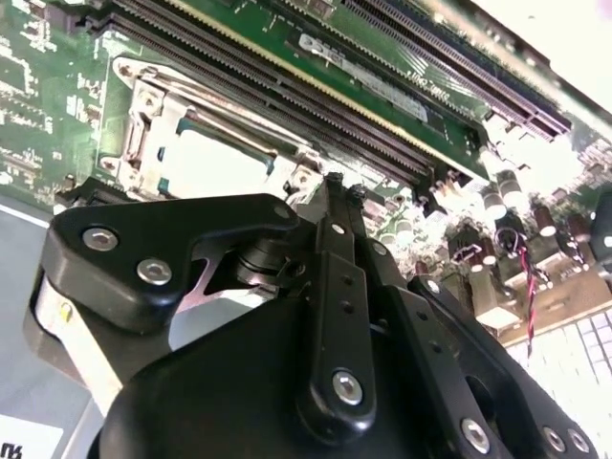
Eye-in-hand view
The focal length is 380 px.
Question: Determine whether pixel (296, 72) is located at a distance greater than 50 mm from the camera. (yes/no)
Answer: yes

Question: Which one is deeper in the image, pixel (152, 266) or pixel (337, 152)? Use a full sentence.
Answer: Of pixel (337, 152) and pixel (152, 266), the camera is farther from pixel (337, 152).

Question: distance from camera to the cpu at (206, 163)? Use a full sentence.
Answer: By my estimate, the cpu at (206, 163) is 164 mm from the camera.

Question: Looking at this photo, would you say pixel (392, 237) is nearer to the camera than pixel (30, 330)? (yes/no)
Answer: no

Question: Work out how far pixel (135, 179) is from the camera's viewpoint. Use a full sentence.
Answer: The camera's distance to pixel (135, 179) comes out to 180 mm.

Question: Pixel (261, 334) to the cpu at (206, 163), how far? Use a full sentence.
Answer: The distance of pixel (261, 334) from the cpu at (206, 163) is about 107 mm.

